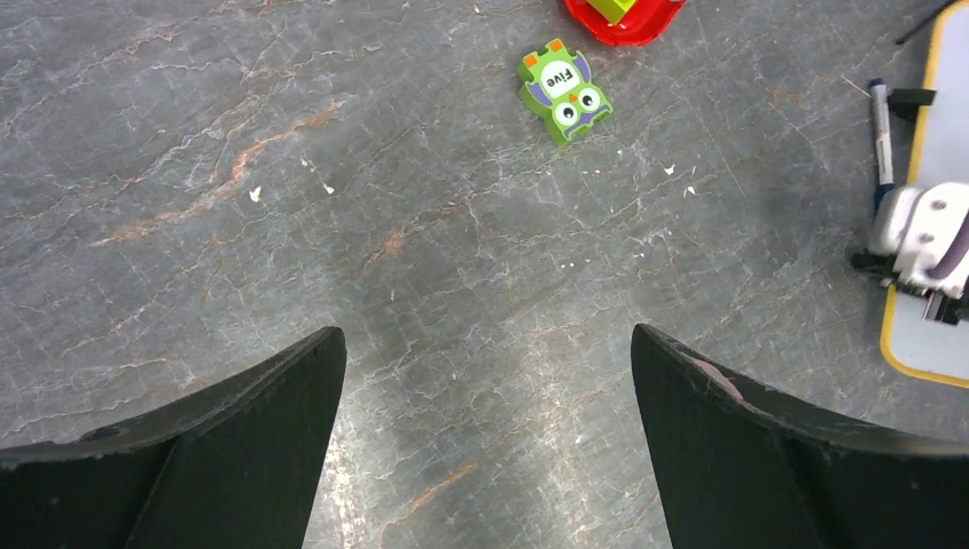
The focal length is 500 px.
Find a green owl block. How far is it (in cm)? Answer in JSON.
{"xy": [560, 94], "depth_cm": 36.6}
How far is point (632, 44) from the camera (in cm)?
37.8
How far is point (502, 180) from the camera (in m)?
0.37
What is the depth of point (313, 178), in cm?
33.9
